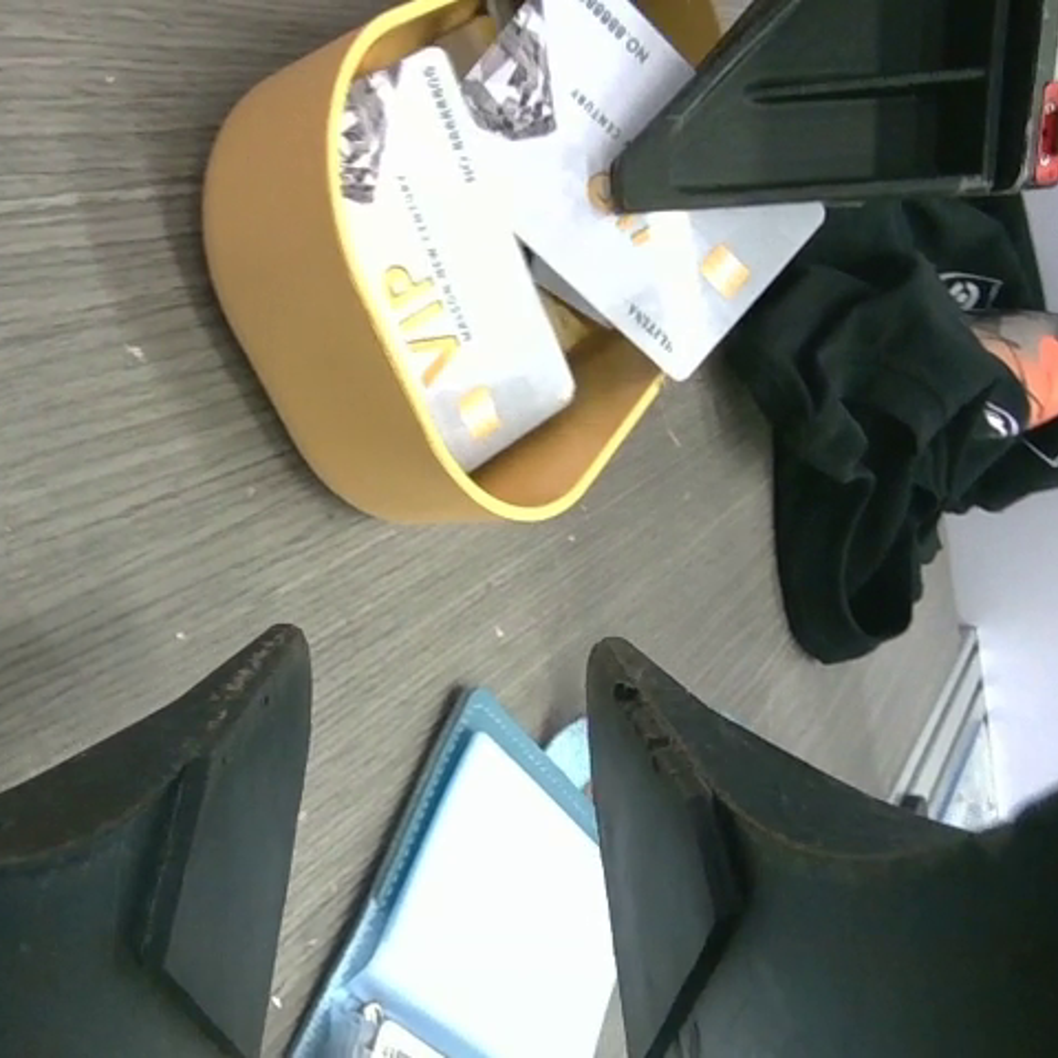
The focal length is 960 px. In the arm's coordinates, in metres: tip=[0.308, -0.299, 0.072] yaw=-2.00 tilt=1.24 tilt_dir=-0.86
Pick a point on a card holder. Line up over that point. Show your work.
Card holder: pixel (497, 884)
Going straight down, the gripper lands at: (219, 655)
Gap right in the picture ≈ 0.079 m
Gap up in the picture ≈ -0.054 m
Picture right, in the arm's axes = (cos(yaw), sin(yaw)) = (cos(-2.00), sin(-2.00)) = (-0.416, -0.909)
Picture up, in the arm's axes = (-sin(yaw), cos(yaw)) = (0.909, -0.416)
Move = gap right * picture right + gap up * picture up = 0.079 * (-0.416, -0.909) + (-0.054) * (0.909, -0.416) = (-0.082, -0.049) m
Goal = tip + move = (0.308, -0.299) + (-0.082, -0.049) = (0.226, -0.348) m
Distance to move = sqrt((-0.082)^2 + (-0.049)^2) = 0.096 m
Lined up before moving (within 0.02 m)? 0.096 >= 0.02, so no
